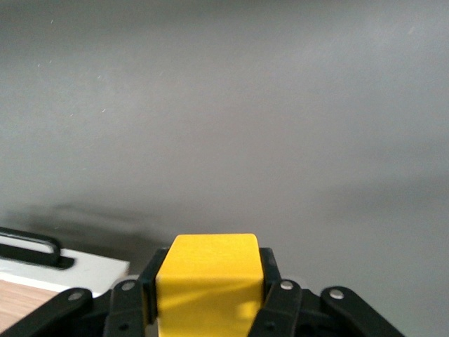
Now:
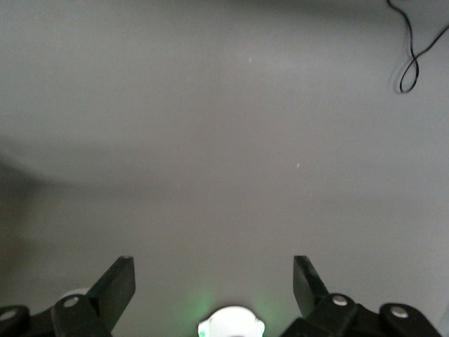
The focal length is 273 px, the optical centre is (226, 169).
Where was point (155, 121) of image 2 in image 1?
[307, 143]
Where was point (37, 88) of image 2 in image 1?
[171, 147]
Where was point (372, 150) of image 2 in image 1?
out of view
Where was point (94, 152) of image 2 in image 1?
[243, 200]
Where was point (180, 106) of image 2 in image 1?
[333, 115]
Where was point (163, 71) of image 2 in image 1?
[305, 81]
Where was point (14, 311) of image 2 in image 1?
on the gripper
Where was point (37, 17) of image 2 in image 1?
[159, 71]
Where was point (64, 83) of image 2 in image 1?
[197, 131]
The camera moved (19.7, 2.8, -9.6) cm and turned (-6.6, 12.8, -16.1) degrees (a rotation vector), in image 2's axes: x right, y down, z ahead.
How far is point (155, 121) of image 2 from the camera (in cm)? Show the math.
In image 1: (307, 143)
Lens distortion: small
Without the rotation = (307, 143) rotated by (6.6, -12.8, 16.1) degrees = (253, 127)
Parallax in x = 253 - 155 = 98 px
Pixels from centre = 253 - 226 = 27 px
Depth = (focal length * move right - pixels from centre * move ahead) / parallax = (273 * 19.7 - 27 * (-9.6)) / 98 = (5378.1 - (-259.2)) / 98 = 5637.3 / 98 = 57.5 cm
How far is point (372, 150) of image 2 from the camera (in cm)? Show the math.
In image 1: out of view, so can't triangulate
Depth by eye: about 63.9 cm
